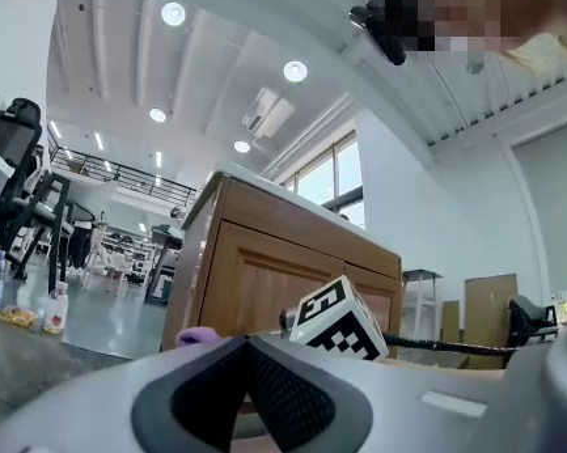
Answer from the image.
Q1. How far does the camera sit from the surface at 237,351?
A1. It's about 3.5 inches away.

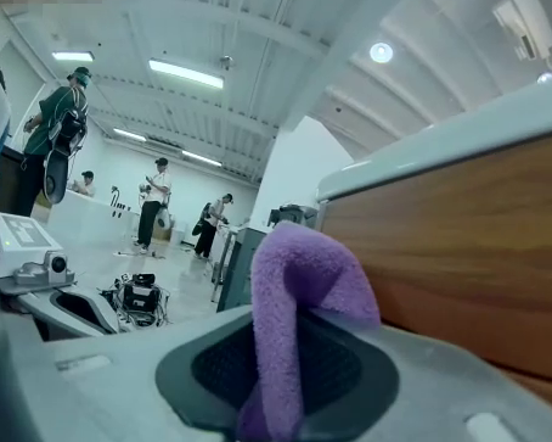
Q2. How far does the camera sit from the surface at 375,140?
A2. It's about 199.3 inches away.

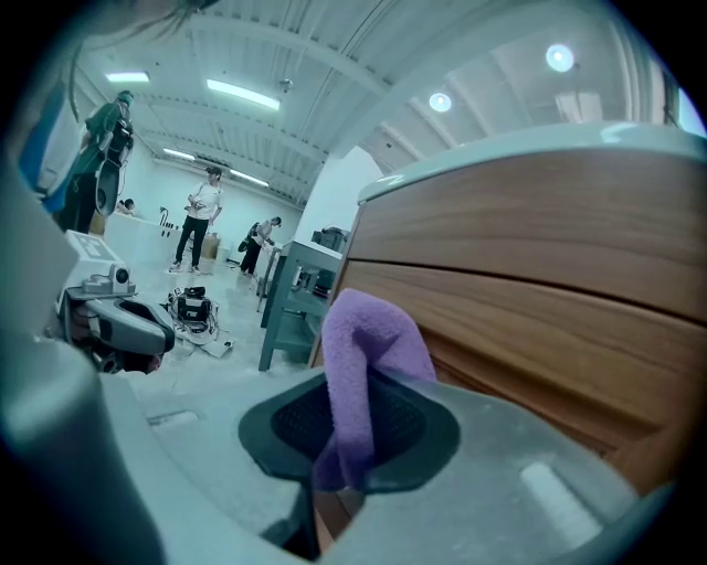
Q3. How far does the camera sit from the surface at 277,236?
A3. It's about 190.0 inches away.

